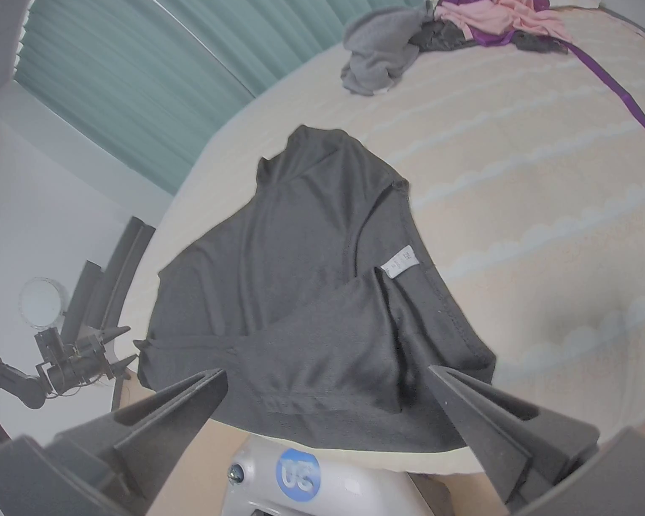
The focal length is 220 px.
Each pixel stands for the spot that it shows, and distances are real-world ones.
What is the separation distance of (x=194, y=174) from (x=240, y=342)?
1.009 metres

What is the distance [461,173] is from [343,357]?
195 millimetres

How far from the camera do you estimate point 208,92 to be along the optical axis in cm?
135.1

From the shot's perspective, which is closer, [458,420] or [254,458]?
[458,420]

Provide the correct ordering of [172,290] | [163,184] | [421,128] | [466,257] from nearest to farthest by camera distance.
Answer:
[466,257]
[421,128]
[172,290]
[163,184]

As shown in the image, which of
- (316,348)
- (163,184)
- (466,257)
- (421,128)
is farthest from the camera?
(163,184)

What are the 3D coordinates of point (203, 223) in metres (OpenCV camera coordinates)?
(-0.291, -0.085, 0.491)

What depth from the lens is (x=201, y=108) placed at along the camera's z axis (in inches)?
57.51

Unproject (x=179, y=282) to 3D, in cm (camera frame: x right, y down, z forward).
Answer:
(-30.4, 5.0, 41.4)

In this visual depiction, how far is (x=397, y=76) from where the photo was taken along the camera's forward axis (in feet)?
1.072

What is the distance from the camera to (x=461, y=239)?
155 mm

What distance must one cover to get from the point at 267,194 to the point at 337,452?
13.84 inches

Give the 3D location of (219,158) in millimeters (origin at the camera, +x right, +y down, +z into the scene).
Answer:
(-395, -385, 753)

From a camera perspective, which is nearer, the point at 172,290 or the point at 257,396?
the point at 257,396

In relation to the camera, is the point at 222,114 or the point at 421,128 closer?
the point at 421,128

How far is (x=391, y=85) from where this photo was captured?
0.316m

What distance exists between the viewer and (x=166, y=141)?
169.1cm

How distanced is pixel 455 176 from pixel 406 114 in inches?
5.80

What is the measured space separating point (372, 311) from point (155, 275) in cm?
70.2

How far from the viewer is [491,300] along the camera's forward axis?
12.4 centimetres

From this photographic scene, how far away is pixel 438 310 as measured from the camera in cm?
14.1

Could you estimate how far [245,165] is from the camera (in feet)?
1.671

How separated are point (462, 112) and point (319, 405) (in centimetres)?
34.3
